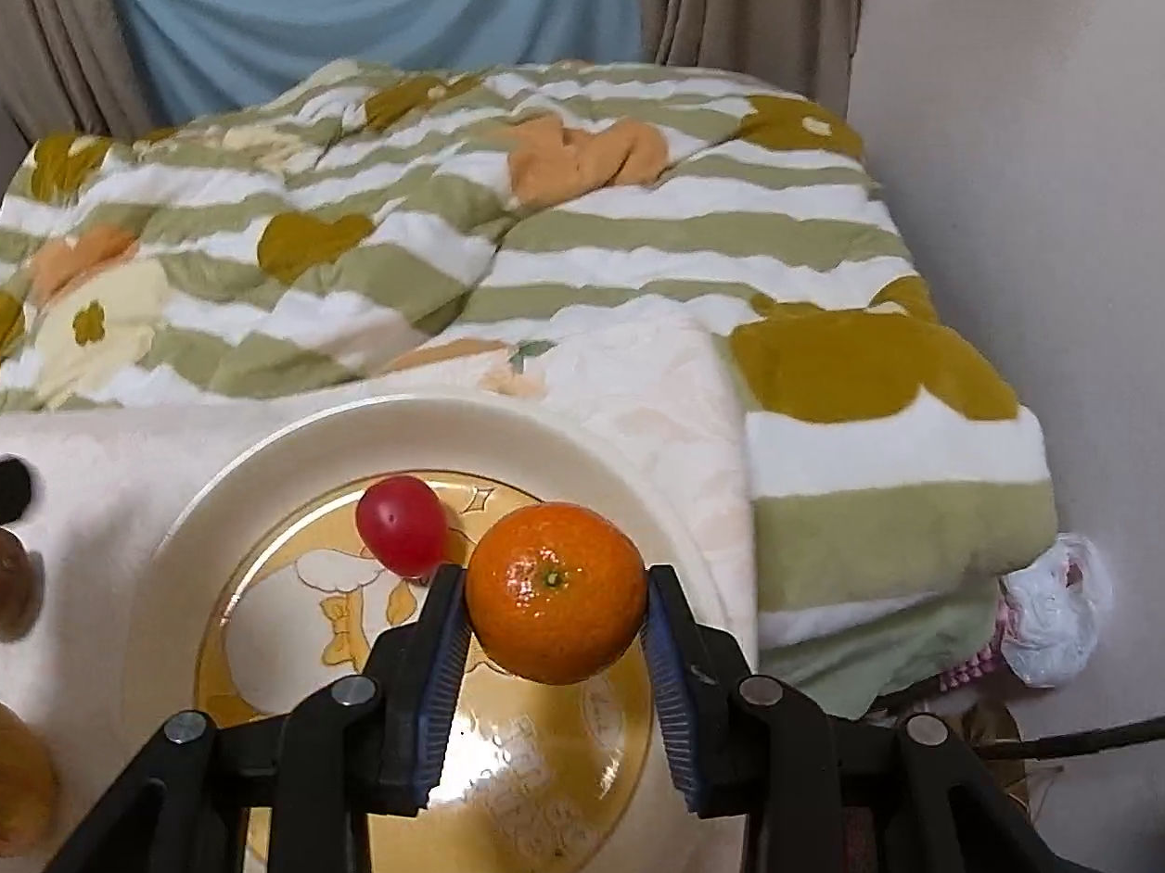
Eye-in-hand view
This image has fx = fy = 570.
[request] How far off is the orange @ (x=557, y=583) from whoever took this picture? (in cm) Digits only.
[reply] 10
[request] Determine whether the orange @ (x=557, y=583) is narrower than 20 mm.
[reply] Nope
